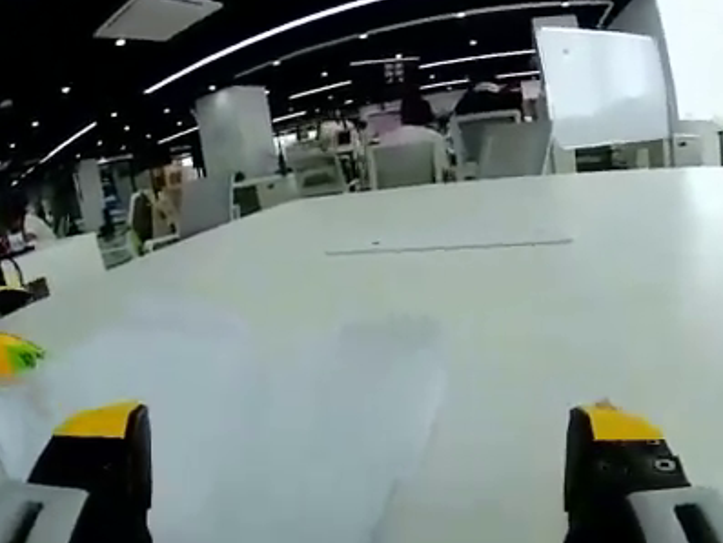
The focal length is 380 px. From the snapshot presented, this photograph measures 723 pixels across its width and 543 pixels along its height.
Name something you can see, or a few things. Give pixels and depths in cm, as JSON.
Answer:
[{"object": "papers", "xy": [250, 434], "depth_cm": 17.2}]

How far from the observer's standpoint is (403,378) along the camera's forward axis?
8.05 inches

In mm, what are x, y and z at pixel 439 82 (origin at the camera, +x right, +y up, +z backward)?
(1182, 2794, -5144)

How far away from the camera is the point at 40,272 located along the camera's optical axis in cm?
142.4

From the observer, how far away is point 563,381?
0.170 meters

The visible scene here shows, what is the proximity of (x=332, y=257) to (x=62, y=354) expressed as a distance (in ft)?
1.074

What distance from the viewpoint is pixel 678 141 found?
2.110 m

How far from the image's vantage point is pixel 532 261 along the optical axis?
336 mm

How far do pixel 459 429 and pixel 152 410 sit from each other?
0.172 meters

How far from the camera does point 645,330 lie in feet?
0.607

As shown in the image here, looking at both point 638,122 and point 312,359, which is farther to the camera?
point 638,122

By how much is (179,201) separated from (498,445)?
2876mm

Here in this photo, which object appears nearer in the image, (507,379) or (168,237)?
(507,379)

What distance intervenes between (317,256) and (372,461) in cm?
35.6

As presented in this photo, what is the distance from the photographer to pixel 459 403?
175mm

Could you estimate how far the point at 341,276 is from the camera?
394 millimetres

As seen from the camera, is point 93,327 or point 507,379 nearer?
point 507,379

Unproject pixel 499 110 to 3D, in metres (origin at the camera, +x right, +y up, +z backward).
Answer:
(0.913, 1.040, -2.234)
